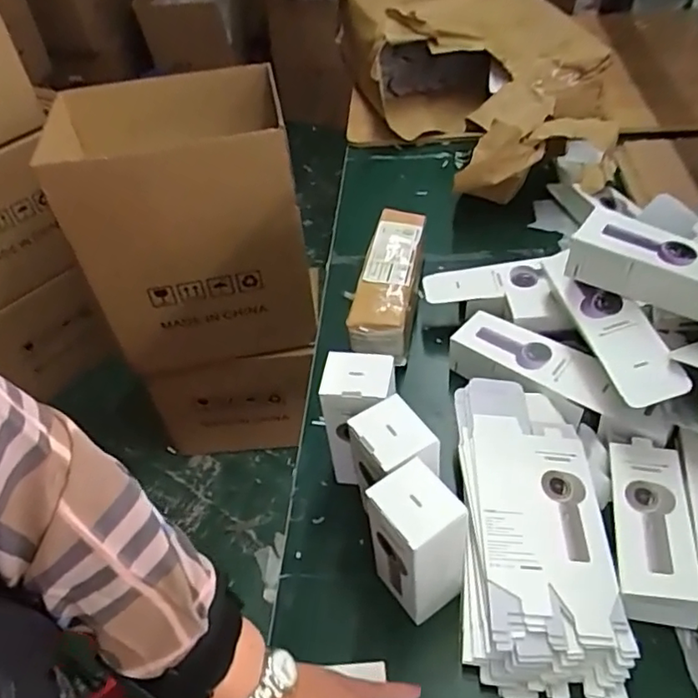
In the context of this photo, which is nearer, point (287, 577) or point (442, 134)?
point (287, 577)

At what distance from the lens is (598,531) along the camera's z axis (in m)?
0.590

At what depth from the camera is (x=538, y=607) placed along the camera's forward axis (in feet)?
1.765

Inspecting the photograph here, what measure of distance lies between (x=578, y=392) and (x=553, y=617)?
26.6 centimetres

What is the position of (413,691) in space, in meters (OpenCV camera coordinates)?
(0.052, 0.276, 0.485)

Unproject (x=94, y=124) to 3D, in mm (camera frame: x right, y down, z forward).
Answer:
(-567, -500, 1346)

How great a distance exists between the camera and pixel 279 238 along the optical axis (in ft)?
3.806

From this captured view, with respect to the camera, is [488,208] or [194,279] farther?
[194,279]

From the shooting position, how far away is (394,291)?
2.678ft

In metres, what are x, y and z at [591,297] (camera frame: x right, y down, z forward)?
(0.284, -0.060, 0.705)

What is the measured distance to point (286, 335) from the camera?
130.3cm

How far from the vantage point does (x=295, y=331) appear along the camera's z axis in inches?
51.19

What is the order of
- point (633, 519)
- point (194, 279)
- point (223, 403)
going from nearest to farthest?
1. point (633, 519)
2. point (194, 279)
3. point (223, 403)

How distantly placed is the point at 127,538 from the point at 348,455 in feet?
1.206

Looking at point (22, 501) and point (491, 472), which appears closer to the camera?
point (22, 501)

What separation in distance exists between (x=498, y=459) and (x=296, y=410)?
0.924 m

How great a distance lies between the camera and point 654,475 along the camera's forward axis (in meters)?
0.619

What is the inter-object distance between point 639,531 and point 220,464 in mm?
1224

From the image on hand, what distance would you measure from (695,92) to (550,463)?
38.40 inches

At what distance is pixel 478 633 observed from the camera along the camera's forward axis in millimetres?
546

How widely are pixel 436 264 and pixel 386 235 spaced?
0.392ft

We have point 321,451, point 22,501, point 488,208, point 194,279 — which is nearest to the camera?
point 22,501

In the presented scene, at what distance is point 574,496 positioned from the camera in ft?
2.016
